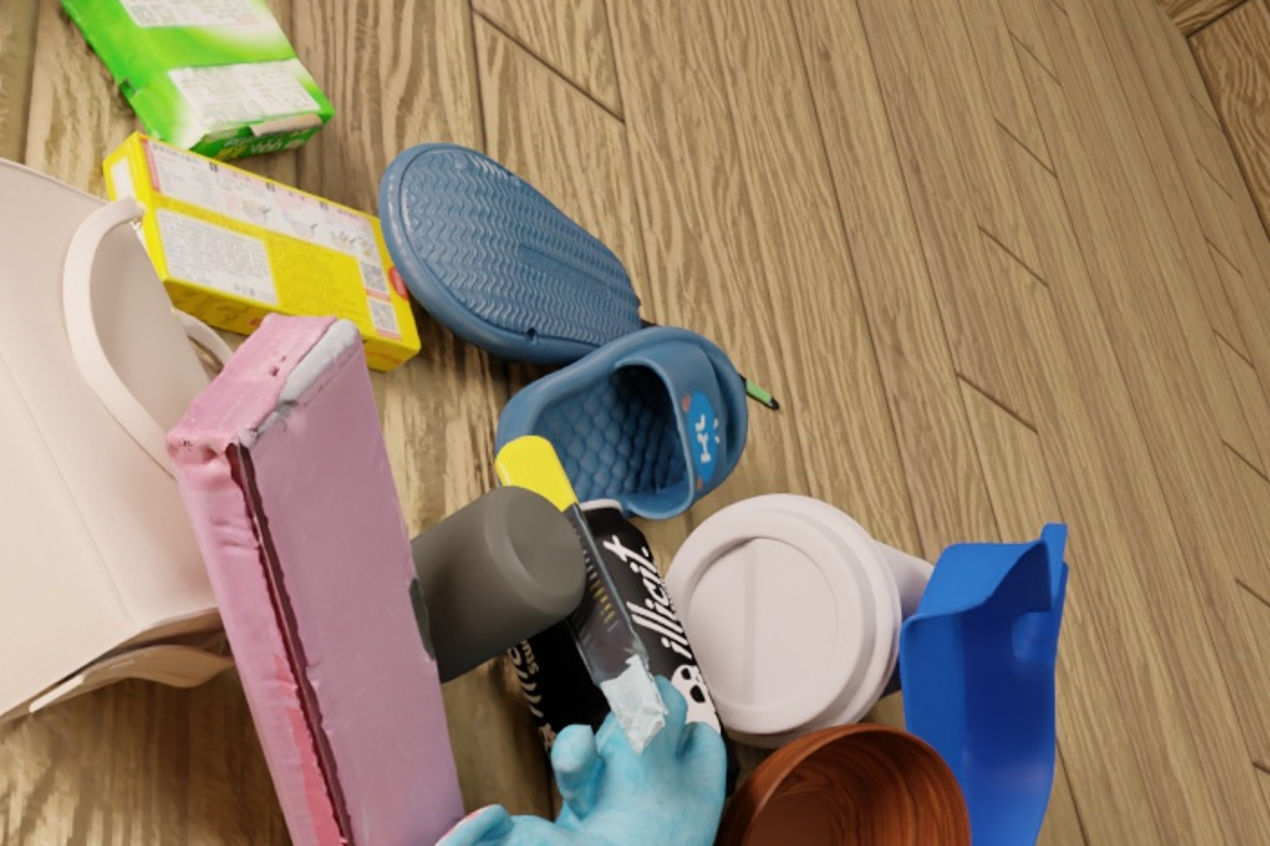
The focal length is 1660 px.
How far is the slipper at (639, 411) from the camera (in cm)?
88.1
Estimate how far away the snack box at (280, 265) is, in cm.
75.6
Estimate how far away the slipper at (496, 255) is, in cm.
87.5
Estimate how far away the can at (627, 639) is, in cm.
76.9
